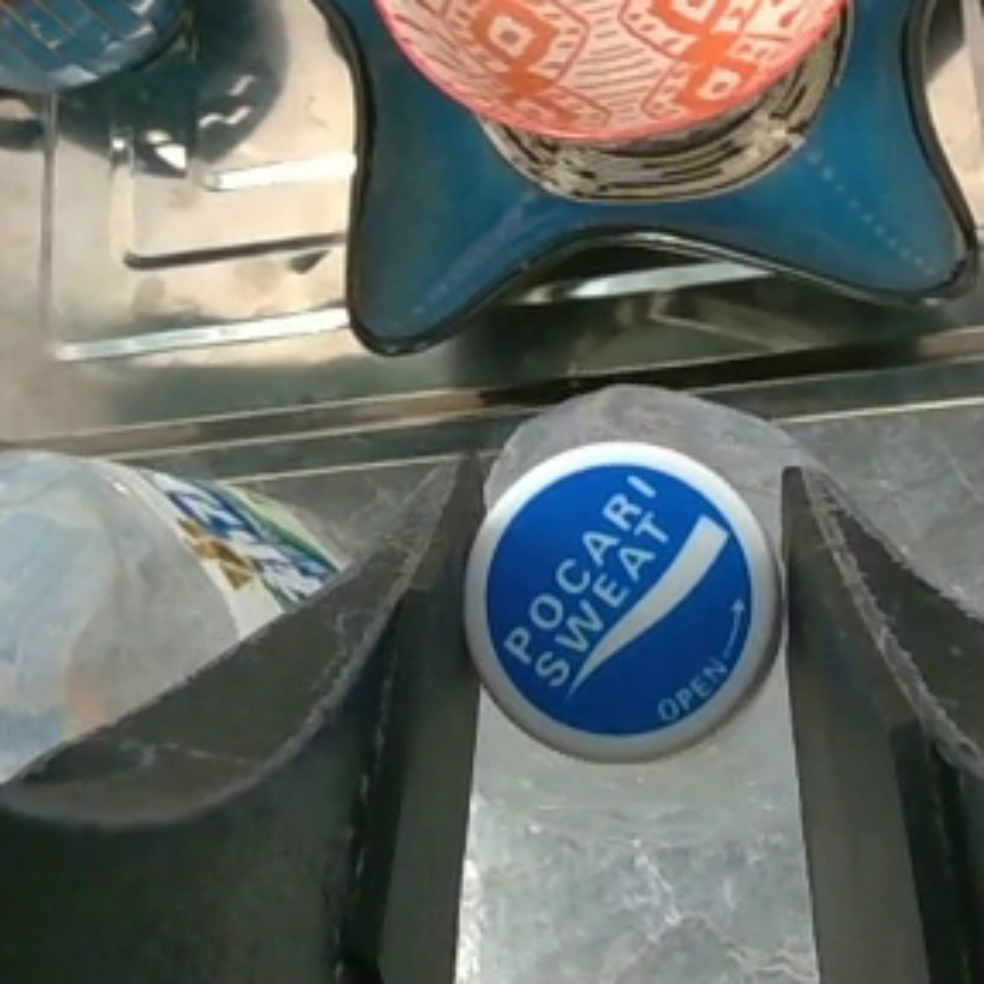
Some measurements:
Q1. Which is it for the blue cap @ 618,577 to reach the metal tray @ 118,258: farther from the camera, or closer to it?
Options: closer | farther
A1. farther

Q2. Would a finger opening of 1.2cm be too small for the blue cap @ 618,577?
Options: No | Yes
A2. Yes

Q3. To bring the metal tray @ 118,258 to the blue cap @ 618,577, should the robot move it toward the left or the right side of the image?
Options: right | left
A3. right

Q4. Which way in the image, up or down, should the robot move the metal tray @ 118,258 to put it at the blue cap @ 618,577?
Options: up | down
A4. down

